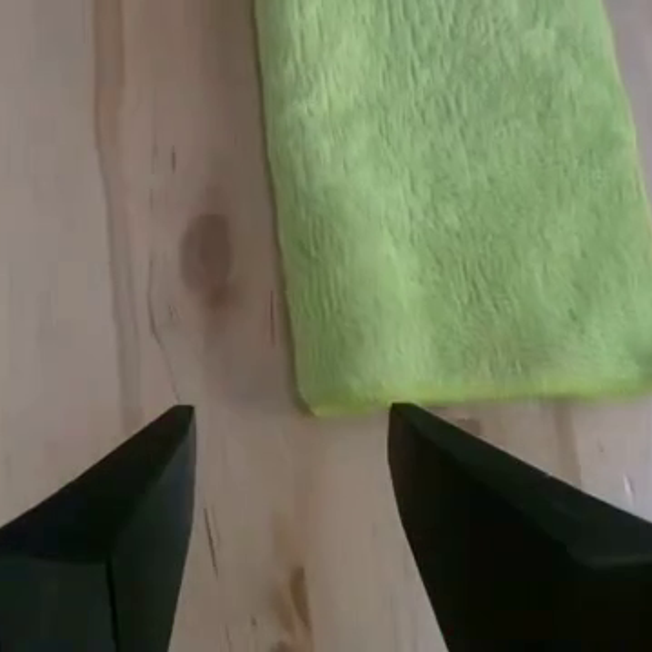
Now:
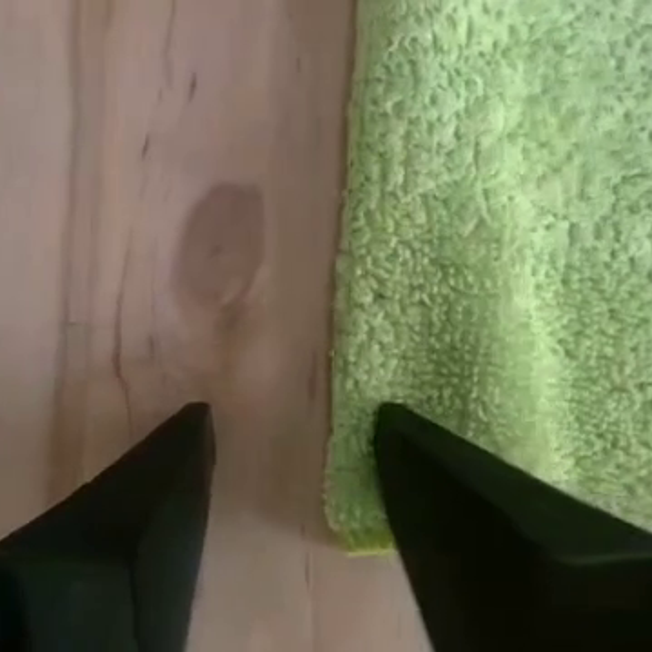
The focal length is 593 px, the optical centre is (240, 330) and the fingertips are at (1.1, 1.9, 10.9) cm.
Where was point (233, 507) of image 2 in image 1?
[235, 405]
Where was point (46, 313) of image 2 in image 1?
[105, 307]
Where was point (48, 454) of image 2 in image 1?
[119, 390]
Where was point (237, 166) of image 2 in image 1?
[209, 204]
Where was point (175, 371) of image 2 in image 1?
[190, 328]
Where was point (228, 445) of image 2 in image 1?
[229, 369]
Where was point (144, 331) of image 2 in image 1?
[167, 307]
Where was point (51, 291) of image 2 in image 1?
[108, 294]
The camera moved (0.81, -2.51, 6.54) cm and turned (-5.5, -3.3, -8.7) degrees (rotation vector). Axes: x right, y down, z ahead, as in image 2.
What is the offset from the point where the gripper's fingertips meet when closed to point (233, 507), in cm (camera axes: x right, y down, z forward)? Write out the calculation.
Same point in image 1: (235, 405)
Lens distortion: small
Without the rotation = (235, 405) rotated by (5.5, 3.3, 8.7) degrees = (262, 349)
Disparity in y = 349 − 507 = -158 px
Pixels from centre = 349 − 330 = 19 px
Depth = (focal length × move down − pixels from centre × move ahead) / disparity = (593 × (-2.51) − 19 × 6.54) / (-158) = (-1488.43 − 124.26) / (-158) = -1612.69 / (-158) = 10.2 cm
Right of the camera = (x − centre x) × depth / focal length = (233 − 240) × 10.2 / 593 = -0.1 cm
Down from the camera = (y − centre y) × depth / focal length = (507 − 330) × 10.2 / 593 = 3.0 cm
Offset = (right, down, depth) − fingertips = (-0.1, 3.0, 10.2) − (1.1, 1.9, 10.9) = (-1.2, 1.1, -0.7) cm
Would closing now pinch that exact spot? yes
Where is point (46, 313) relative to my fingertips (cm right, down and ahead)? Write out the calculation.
Same point in image 1: (105, 307)
Lens distortion: small
Without the rotation = (105, 307) rotated by (5.5, 3.3, 8.7) degrees = (149, 233)
Disparity in x = 149 − 46 = 103 px
Pixels from centre = 149 − 240 = -91 px
Depth = (focal length × move right − pixels from centre × move ahead) / disparity = (593 × 0.81 − (-91) × 6.54) / 103 = (480.33 − (-595.14)) / 103 = 1075.47 / 103 = 10.4 cm
Right of the camera = (x − centre x) × depth / focal length = (46 − 240) × 10.4 / 593 = -3.4 cm
Down from the camera = (y − centre y) × depth / focal length = (313 − 330) × 10.4 / 593 = -0.3 cm
Offset = (right, down, depth) − fingertips = (-3.4, -0.3, 10.4) − (1.1, 1.9, 10.9) = (-4.5, -2.2, -0.5) cm
Would closing now pinch that exact spot? no
